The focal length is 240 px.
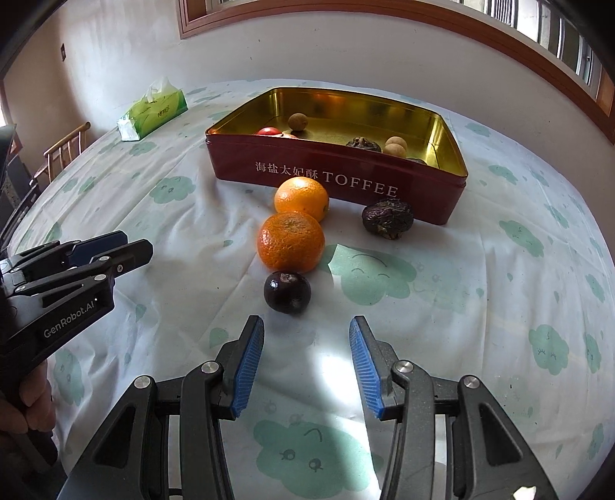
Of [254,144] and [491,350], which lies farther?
[254,144]

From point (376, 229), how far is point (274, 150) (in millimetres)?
102

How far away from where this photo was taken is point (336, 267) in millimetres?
159

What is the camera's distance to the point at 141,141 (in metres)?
0.320

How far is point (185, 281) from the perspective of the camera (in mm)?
153

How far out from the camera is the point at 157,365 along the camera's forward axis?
0.117 meters

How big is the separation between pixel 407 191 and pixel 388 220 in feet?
0.133

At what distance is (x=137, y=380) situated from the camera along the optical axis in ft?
0.197

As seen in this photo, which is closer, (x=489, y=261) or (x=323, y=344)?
(x=323, y=344)

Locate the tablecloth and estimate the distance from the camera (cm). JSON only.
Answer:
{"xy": [481, 277], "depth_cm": 15.0}

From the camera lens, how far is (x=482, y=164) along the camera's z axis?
25.5 centimetres

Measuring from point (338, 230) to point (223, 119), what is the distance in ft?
0.559

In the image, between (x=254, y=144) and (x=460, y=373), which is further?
(x=254, y=144)

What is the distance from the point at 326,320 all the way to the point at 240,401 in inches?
3.09

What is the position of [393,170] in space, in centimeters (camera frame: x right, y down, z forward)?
(6.5, -6.8, 15.8)

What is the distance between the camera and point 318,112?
0.974 feet

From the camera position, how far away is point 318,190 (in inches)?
6.28

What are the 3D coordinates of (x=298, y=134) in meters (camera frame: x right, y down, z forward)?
(-0.011, -0.165, 0.276)

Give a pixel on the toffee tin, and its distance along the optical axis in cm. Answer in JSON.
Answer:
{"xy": [338, 181], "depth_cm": 18.4}
